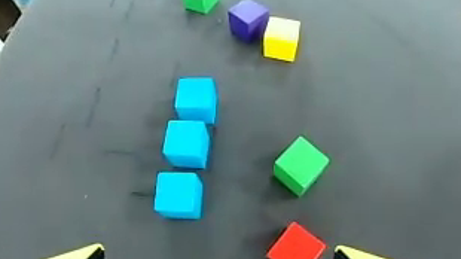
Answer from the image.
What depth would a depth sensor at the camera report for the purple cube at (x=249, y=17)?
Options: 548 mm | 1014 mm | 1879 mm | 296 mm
296 mm
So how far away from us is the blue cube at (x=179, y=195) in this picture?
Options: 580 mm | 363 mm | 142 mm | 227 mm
227 mm
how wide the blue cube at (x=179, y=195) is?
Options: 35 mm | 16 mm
35 mm
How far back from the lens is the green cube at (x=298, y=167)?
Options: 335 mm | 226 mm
226 mm
